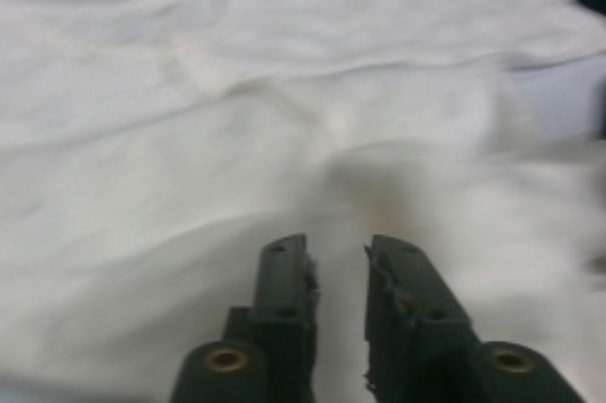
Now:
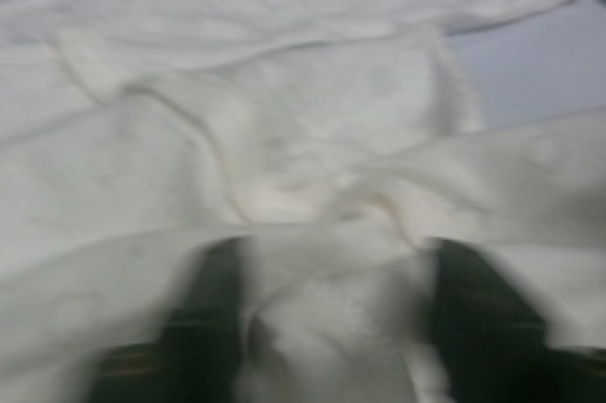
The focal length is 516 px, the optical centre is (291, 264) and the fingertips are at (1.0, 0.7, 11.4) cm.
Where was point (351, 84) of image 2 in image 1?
[427, 104]
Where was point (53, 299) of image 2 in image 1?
[175, 270]
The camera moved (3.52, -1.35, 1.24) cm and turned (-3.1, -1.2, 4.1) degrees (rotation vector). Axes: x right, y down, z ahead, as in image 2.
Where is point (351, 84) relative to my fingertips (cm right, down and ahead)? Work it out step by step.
Match in image 1: (427, 104)
Lens distortion: small
Without the rotation = (427, 104) rotated by (3.1, 1.2, -4.1) degrees = (428, 62)
Disparity in x = 428 - 351 = 77 px
Pixels from centre = 428 - 291 = 137 px
Depth = (focal length * move right - pixels from centre * move ahead) / disparity = (516 * 3.52 - 137 * 1.24) / 77 = (1816.32 - 169.88) / 77 = 1646.44 / 77 = 21.4 cm
Right of the camera = (x - centre x) * depth / focal length = (351 - 291) * 21.4 / 516 = 2.5 cm
Down from the camera = (y - centre y) * depth / focal length = (84 - 264) * 21.4 / 516 = -7.5 cm
From the fingertips = (right, down, depth) - fingertips = (2.5, -7.5, 21.4) - (1.0, 0.7, 11.4) = (1.5, -8.2, 10.0) cm
Between the fingers? no
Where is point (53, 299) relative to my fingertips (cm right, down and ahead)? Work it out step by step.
Match in image 1: (175, 270)
Lens distortion: small
Without the rotation = (175, 270) rotated by (3.1, 1.2, -4.1) degrees = (186, 250)
Disparity in x = 186 - 53 = 133 px
Pixels from centre = 186 - 291 = -105 px
Depth = (focal length * move right - pixels from centre * move ahead) / disparity = (516 * 3.52 - (-105) * 1.24) / 133 = (1816.32 - (-130.2)) / 133 = 1946.52 / 133 = 14.6 cm
Right of the camera = (x - centre x) * depth / focal length = (53 - 291) * 14.6 / 516 = -6.7 cm
Down from the camera = (y - centre y) * depth / focal length = (299 - 264) * 14.6 / 516 = 1.0 cm
From the fingertips = (right, down, depth) - fingertips = (-6.7, 1.0, 14.6) - (1.0, 0.7, 11.4) = (-7.7, 0.3, 3.2) cm
Between the fingers? no
